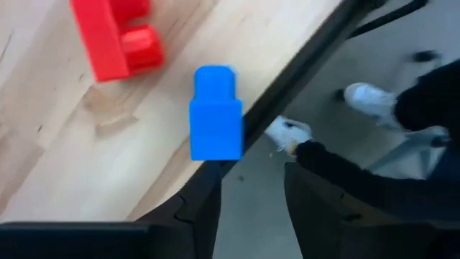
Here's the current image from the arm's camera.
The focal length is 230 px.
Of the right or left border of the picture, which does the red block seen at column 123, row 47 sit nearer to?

left

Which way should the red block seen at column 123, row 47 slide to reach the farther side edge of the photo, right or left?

right

